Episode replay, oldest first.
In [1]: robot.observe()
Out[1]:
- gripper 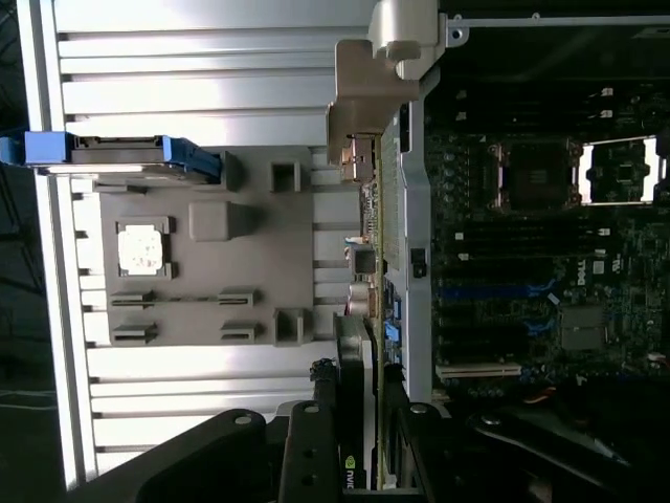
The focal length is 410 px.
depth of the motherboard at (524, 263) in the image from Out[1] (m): 0.422
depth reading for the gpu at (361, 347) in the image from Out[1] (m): 0.135
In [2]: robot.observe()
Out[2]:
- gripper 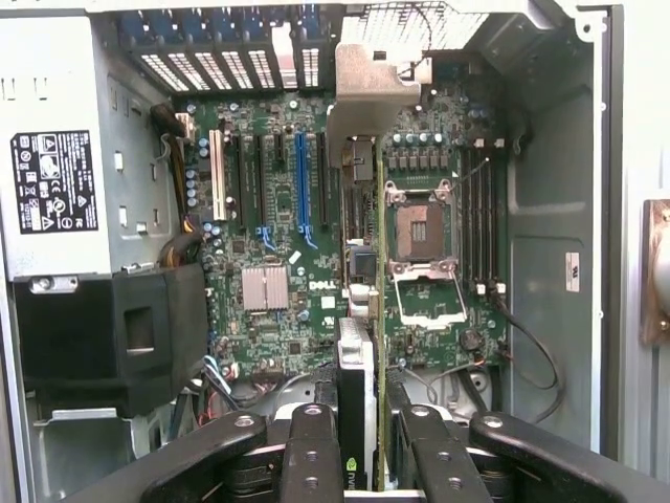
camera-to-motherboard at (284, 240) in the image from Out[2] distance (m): 0.414
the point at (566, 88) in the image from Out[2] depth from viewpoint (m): 0.309
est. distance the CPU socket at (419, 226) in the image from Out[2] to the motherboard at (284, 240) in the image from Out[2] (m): 0.137
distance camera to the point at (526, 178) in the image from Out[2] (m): 0.390
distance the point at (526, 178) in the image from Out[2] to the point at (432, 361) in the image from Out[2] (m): 0.204
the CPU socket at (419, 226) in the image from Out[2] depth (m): 0.416
